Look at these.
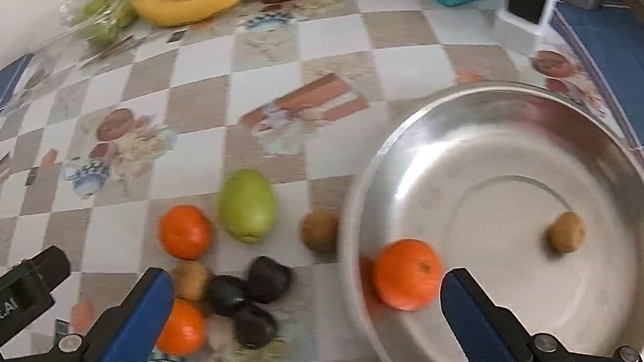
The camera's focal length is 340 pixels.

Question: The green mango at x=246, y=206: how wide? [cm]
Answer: 3.9 cm

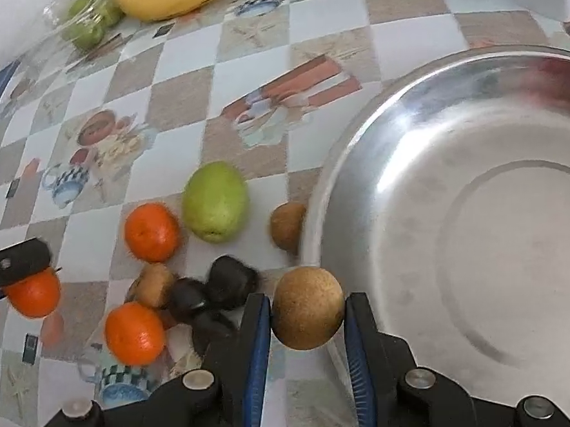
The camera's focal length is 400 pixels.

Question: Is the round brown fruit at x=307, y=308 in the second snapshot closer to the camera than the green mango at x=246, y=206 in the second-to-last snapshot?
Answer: Yes

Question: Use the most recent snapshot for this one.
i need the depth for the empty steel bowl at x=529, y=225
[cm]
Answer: 18.4 cm

